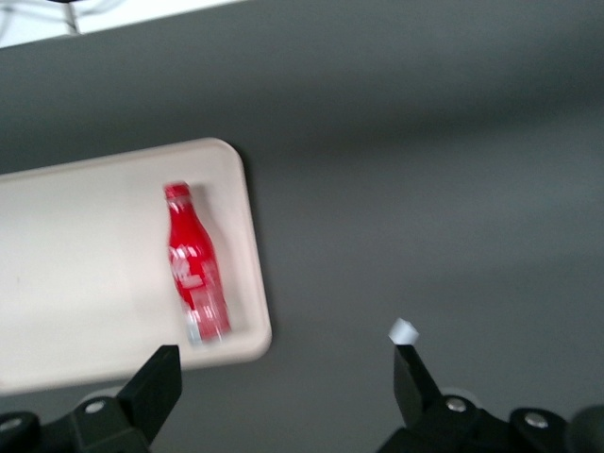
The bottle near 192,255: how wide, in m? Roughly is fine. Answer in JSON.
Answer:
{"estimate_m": 0.05}
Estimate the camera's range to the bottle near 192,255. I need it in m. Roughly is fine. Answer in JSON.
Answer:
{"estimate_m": 0.40}
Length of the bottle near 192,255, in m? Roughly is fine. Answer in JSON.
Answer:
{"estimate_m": 0.19}
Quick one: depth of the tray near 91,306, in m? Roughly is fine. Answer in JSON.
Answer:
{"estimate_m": 0.46}
